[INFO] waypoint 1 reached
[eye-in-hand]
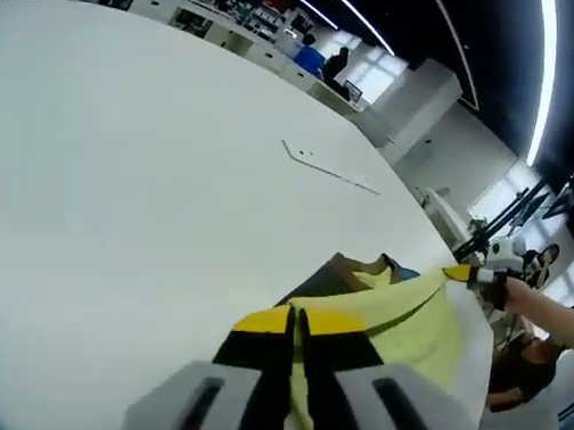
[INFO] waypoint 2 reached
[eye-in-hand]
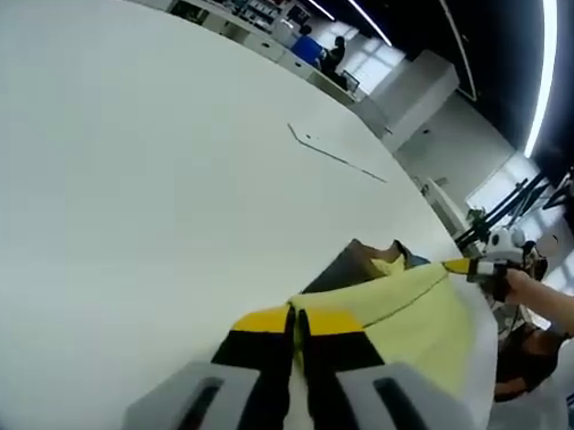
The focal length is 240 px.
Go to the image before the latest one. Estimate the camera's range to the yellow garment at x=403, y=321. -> 24.0 centimetres.
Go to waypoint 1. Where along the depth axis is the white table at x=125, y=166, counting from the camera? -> That's 16.6 centimetres.
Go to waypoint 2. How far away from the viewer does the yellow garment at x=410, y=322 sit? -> Roughly 20.8 centimetres.
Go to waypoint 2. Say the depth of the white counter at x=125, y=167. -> 13.8 centimetres.
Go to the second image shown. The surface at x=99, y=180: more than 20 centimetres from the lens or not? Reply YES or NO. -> NO.
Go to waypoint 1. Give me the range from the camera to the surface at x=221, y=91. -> Close to 39.3 centimetres.
